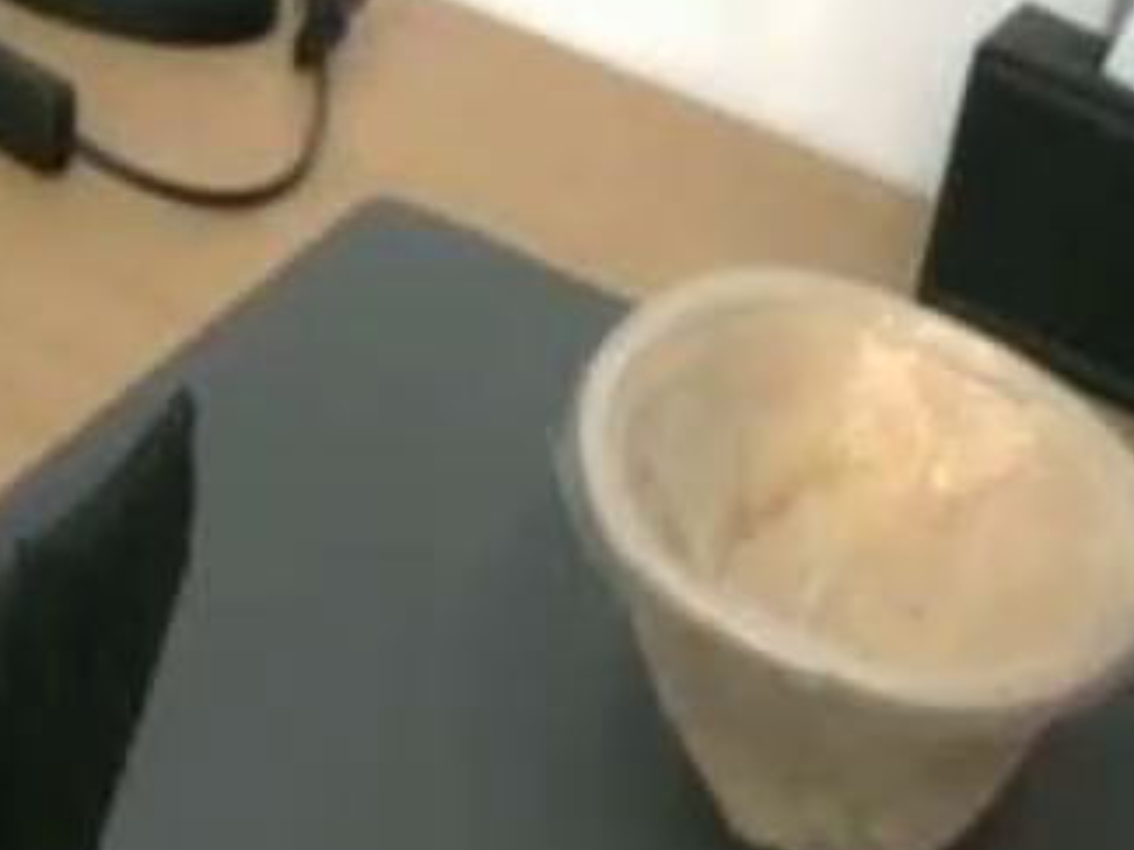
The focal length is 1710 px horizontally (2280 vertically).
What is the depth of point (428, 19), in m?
0.889
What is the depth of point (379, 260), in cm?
62.3
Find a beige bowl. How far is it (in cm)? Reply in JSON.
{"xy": [869, 582], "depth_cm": 48.4}
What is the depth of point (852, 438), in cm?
50.5
